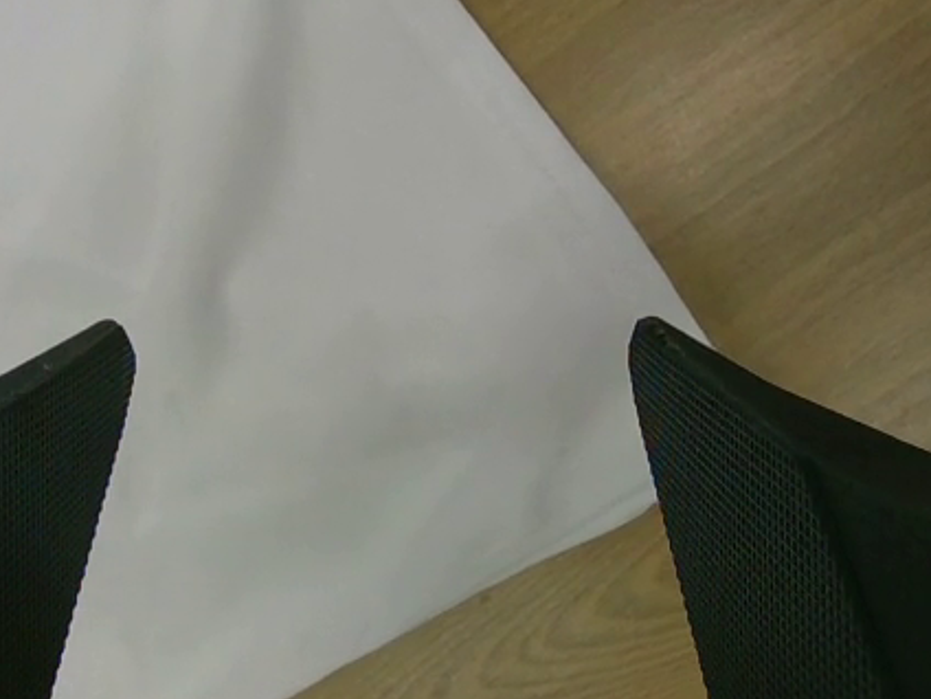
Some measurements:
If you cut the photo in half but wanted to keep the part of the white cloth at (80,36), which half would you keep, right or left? left
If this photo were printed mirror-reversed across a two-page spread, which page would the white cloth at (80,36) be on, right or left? right
